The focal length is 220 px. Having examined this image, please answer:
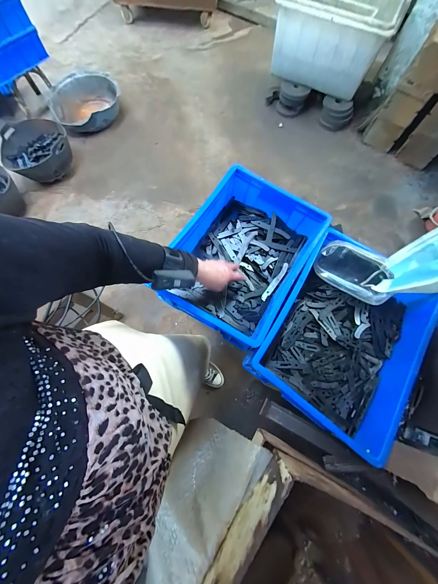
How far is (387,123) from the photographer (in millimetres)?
1474

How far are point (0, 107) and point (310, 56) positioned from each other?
7.382 ft

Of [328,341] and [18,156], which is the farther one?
[18,156]

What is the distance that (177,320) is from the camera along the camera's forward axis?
125.6 cm

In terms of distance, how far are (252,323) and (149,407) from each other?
38.9 cm

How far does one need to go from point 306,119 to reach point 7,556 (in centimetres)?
225.5

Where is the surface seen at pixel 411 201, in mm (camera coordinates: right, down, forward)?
(1358, -641, 1568)

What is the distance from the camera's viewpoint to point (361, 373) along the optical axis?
523 millimetres

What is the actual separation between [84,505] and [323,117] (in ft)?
7.316

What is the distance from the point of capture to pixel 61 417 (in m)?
0.159

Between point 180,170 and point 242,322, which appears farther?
point 180,170

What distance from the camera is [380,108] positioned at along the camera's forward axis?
1.460 metres

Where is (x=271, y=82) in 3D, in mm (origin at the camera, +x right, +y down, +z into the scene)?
(397, -1572, 1671)

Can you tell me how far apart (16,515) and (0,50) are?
2140 mm

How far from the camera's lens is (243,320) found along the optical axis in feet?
1.902

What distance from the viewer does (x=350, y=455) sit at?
456 millimetres

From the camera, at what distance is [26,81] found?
66.91 inches

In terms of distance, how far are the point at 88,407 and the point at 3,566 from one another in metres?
0.084

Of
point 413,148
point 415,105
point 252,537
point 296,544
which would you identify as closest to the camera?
point 252,537

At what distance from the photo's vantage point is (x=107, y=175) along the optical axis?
1.575m

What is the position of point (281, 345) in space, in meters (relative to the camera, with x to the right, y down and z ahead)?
(0.153, 0.132, 0.548)

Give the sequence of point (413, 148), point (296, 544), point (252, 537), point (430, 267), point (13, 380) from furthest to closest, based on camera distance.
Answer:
1. point (413, 148)
2. point (296, 544)
3. point (252, 537)
4. point (430, 267)
5. point (13, 380)

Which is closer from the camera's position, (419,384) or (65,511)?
(65,511)
